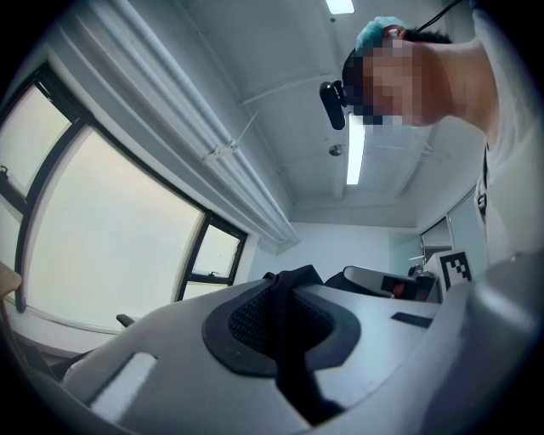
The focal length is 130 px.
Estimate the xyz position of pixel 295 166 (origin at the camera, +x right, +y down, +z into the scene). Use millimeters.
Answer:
(464, -1054, 2566)

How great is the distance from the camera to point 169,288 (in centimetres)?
112.8

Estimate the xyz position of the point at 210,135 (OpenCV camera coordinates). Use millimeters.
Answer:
(-447, -583, 772)

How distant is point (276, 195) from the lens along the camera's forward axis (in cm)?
261.1

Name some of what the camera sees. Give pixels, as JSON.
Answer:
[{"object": "black cloth", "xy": [290, 356]}]

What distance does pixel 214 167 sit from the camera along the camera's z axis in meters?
1.125

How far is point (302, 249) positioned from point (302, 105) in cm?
264.9

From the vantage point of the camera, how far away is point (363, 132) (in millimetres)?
1113

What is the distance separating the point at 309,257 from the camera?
2.611m

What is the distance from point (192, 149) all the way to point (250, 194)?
30.30 inches

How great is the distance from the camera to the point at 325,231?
9.085 ft

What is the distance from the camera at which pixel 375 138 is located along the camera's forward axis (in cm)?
157.8

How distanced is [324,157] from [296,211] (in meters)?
1.534

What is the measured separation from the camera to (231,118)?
1.310m

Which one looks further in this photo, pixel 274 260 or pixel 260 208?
pixel 274 260

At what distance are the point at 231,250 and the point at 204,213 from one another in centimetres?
79.5

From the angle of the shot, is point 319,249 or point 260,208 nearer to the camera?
point 260,208
